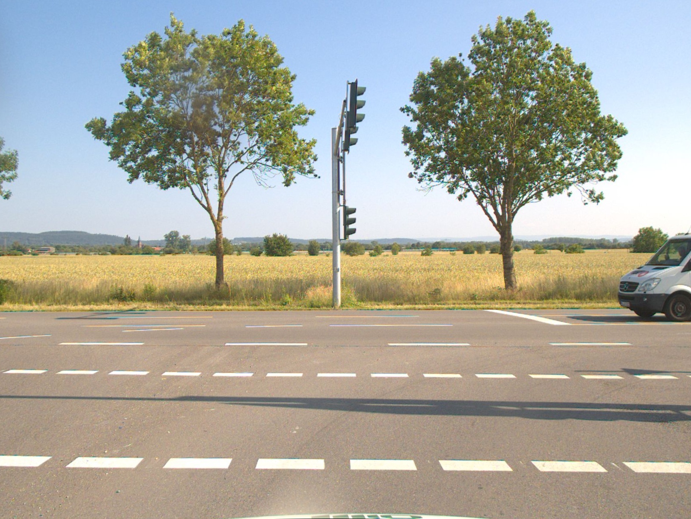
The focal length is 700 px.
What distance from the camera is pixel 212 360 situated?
1048cm

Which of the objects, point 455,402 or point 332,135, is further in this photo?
point 332,135

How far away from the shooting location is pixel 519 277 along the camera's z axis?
3983 cm

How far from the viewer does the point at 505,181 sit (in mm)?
33888

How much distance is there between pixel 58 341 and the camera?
43.5 ft

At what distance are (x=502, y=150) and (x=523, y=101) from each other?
3857 mm

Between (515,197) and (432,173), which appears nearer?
(515,197)

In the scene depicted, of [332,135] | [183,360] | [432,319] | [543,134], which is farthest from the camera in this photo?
[543,134]

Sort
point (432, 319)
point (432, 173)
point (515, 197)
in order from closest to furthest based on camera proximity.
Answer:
point (432, 319) → point (515, 197) → point (432, 173)

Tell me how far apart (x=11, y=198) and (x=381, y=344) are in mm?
29706

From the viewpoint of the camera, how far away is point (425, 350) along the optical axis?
1194 cm

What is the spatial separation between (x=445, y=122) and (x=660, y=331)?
22.5 meters

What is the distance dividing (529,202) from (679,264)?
1726 cm

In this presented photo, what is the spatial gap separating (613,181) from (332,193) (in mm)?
15750

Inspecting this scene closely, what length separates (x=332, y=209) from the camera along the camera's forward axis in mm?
24995

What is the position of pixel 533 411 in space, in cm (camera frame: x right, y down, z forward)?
(188, 145, 703)

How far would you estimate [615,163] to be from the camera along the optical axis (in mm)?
31608

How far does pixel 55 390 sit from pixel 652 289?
1521cm

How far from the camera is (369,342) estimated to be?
13067 mm

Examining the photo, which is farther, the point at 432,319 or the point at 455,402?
the point at 432,319

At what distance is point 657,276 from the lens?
18.2 metres

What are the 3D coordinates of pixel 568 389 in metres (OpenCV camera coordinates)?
(2.60, 1.45, 8.21)

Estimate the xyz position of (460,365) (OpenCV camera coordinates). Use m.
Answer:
(1.62, 1.42, 9.89)
